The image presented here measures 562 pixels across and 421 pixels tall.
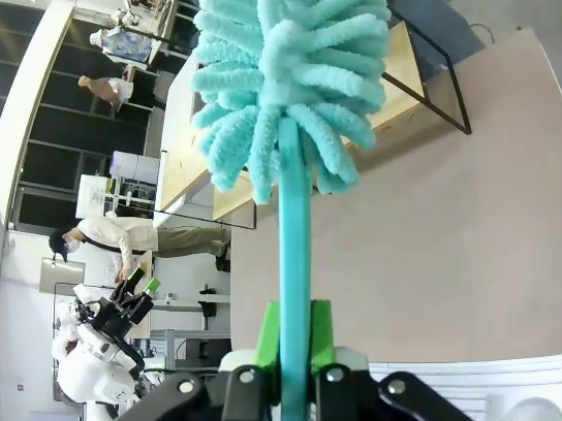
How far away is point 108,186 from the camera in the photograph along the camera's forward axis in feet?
15.851

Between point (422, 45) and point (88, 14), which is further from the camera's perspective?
point (88, 14)

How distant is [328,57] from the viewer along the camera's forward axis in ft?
0.384

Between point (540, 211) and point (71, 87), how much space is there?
23.128 feet

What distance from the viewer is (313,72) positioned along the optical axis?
11.3cm

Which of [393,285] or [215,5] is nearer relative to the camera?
[215,5]

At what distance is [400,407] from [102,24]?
791.6 centimetres

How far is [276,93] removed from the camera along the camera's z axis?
11.6cm

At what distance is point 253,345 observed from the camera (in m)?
1.181

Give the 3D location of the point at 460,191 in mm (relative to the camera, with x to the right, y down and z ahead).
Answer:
(344, -39, 663)

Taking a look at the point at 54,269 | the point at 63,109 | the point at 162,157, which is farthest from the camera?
the point at 63,109

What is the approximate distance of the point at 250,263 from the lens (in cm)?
127.1

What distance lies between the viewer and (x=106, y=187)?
188.77 inches

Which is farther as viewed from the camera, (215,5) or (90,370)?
(90,370)

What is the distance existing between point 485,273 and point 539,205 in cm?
15.7

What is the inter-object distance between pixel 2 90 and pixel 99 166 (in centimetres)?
230.1

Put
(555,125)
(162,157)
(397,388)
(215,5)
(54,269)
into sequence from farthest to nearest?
1. (54,269)
2. (162,157)
3. (555,125)
4. (215,5)
5. (397,388)

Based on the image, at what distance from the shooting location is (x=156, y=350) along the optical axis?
97.54 inches

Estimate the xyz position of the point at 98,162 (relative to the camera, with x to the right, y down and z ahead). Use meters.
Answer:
(-3.131, -0.845, 5.877)

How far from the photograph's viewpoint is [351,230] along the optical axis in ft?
2.943

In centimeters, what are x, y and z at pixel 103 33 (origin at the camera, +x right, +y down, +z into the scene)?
(-218.2, -219.2, 388.9)

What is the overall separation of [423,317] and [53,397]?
6.132 meters

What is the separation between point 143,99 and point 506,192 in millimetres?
5809
